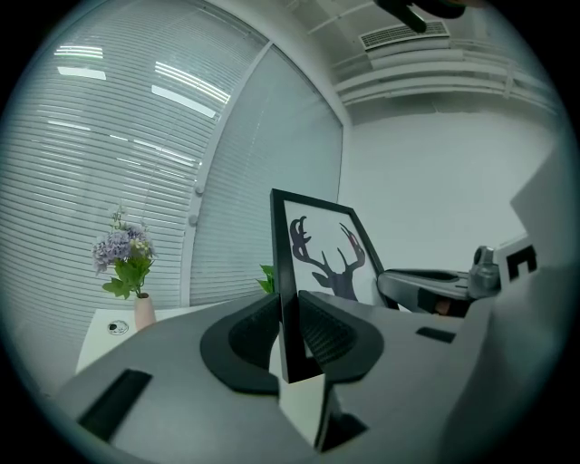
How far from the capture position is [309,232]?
0.537 ft

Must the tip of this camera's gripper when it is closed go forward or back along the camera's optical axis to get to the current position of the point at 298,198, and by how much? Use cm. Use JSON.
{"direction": "forward", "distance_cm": 8.5}

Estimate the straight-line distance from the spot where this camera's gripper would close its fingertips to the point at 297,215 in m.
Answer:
0.10

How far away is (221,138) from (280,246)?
554mm

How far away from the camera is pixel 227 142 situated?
18.40 inches

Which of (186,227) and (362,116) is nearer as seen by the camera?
(186,227)

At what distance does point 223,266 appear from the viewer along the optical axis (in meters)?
0.52

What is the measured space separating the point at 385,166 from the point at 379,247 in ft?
2.65

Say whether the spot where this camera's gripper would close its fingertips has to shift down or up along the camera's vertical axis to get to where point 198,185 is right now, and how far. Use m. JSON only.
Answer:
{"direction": "up", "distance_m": 0.209}

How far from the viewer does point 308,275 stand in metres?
0.14

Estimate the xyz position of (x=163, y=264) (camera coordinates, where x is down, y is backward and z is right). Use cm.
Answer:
(11.3, -35.3, -41.7)

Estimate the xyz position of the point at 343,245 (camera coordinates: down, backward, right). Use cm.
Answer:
(2.0, -17.1, 7.0)

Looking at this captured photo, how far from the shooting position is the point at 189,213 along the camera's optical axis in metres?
0.40

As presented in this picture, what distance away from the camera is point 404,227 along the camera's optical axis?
0.95 m

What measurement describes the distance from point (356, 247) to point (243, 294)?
59.4 centimetres

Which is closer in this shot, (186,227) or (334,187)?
(186,227)

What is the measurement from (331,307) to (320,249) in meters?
0.08

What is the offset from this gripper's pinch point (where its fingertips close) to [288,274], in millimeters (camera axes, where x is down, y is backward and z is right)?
(-11, -18, -9)

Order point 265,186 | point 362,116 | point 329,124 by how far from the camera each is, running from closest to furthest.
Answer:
point 265,186 < point 329,124 < point 362,116

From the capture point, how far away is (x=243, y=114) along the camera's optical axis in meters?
0.49

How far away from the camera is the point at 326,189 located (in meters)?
1.06

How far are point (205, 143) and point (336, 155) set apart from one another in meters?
1.14

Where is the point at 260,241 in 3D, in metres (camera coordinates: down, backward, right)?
(0.054, -0.644, -0.137)

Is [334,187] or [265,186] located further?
[334,187]

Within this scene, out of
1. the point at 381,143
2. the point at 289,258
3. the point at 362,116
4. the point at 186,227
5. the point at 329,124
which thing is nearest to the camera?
the point at 289,258

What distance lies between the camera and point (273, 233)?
0.490 ft

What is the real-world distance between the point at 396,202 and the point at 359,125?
3.728 feet
